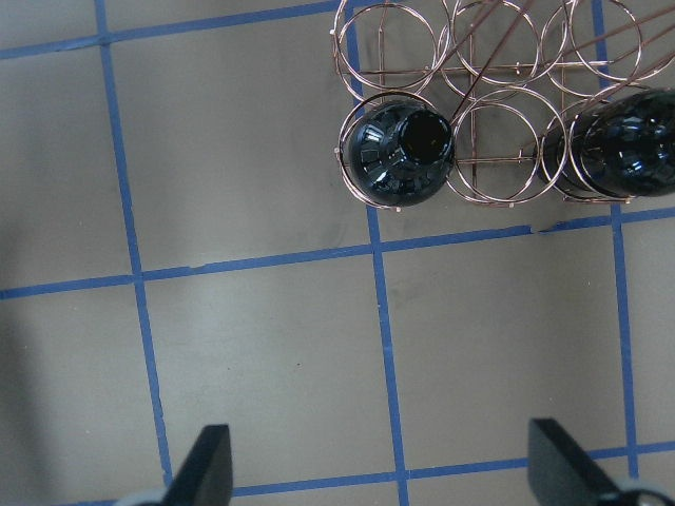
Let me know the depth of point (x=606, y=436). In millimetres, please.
It's about 498 millimetres away.

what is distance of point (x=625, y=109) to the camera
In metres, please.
I'd estimate 0.327 metres.

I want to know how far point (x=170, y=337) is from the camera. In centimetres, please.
Roughly 50.2 centimetres from the viewpoint.

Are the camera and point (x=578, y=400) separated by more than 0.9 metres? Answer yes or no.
No

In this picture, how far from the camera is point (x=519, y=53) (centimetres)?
It's 46.8 centimetres away.

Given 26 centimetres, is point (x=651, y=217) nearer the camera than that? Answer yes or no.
No

